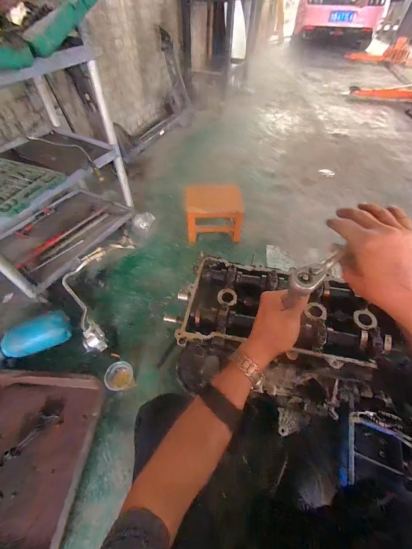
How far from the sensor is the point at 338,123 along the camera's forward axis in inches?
86.75

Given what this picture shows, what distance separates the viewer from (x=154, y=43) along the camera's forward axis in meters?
1.702

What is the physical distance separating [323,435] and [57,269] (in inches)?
47.48

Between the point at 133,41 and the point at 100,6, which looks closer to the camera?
the point at 100,6

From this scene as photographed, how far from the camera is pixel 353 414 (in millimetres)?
688

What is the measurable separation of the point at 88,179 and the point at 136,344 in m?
1.074

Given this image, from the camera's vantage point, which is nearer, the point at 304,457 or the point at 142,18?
the point at 304,457

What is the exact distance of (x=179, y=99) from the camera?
193.0cm

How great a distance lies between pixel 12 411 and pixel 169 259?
81.3cm

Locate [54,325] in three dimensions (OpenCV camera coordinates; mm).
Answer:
(-559, 190, 812)

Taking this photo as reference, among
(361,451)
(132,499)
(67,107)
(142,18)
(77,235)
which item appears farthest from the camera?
(142,18)

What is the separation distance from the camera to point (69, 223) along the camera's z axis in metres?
1.126

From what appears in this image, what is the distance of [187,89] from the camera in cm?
209.3

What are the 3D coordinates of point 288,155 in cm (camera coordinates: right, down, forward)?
(73.2, -106.4, 198.6)

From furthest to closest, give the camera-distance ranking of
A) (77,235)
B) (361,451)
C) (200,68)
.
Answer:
(200,68) > (77,235) > (361,451)

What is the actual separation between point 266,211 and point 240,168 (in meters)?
0.791

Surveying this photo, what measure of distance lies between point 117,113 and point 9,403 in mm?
1826

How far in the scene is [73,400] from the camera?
2.521ft

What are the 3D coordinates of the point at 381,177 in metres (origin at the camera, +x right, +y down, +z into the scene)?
(1.309, -0.725, 1.665)

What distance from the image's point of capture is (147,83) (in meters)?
1.772

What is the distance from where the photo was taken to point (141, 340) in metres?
0.943

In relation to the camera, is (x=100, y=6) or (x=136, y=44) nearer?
(x=100, y=6)

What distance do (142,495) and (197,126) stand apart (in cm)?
240.9
